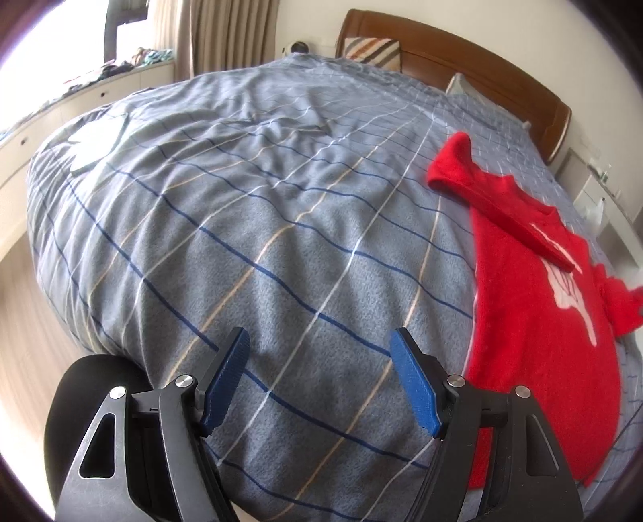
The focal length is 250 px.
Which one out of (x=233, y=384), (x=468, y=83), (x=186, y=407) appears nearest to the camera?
(x=186, y=407)

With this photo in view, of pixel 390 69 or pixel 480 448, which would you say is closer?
pixel 480 448

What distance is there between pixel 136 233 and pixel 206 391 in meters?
0.129

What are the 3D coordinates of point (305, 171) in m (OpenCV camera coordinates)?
(-0.012, -0.090, 0.222)

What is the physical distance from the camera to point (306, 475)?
93 mm

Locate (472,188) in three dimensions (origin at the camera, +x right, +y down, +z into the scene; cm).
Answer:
(18.6, -9.4, 24.6)

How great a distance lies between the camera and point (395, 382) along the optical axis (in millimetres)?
119

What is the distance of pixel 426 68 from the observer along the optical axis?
3.800 ft

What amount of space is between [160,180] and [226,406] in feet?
0.600

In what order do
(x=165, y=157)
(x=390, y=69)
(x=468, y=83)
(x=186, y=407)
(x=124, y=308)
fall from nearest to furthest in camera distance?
(x=186, y=407)
(x=124, y=308)
(x=165, y=157)
(x=468, y=83)
(x=390, y=69)

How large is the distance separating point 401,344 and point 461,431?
0.178 ft

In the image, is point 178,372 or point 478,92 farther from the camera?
point 478,92

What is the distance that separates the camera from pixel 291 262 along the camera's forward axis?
14.8 centimetres

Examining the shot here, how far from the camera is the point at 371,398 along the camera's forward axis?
0.114 m

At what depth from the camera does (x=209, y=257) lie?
0.455 feet

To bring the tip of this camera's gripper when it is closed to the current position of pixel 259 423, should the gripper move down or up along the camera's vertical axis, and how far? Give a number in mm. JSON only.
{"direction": "down", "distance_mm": 42}

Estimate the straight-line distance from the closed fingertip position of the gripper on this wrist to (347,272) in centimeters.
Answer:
4.3

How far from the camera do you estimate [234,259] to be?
0.141 meters

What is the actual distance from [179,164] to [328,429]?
9.52 inches

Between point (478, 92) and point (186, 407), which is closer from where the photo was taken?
point (186, 407)

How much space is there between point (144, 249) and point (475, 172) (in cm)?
44.0

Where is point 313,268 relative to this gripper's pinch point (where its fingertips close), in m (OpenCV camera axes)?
(-0.003, -0.034, 0.019)

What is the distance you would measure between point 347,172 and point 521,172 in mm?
660

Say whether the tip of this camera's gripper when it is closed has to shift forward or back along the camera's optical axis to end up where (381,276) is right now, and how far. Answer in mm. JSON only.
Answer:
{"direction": "forward", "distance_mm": 24}

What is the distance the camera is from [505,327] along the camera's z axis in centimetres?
13.8

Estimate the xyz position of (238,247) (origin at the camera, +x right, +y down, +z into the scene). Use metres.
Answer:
(-0.049, -0.011, 0.146)

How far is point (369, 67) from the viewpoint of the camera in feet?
3.207
